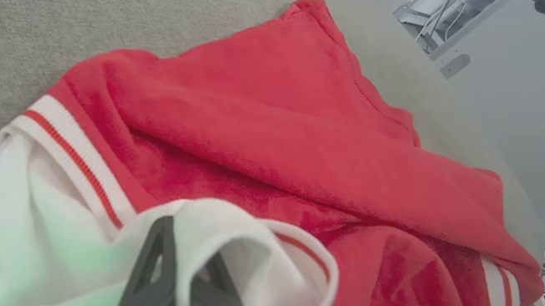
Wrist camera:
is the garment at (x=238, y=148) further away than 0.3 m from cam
no

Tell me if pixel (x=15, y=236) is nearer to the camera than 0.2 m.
yes

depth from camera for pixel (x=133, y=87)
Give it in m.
approx. 0.146 m

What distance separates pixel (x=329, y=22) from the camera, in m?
approx. 0.345 m

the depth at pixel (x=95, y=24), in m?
approx. 0.178 m

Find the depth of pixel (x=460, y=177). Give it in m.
approx. 0.286 m

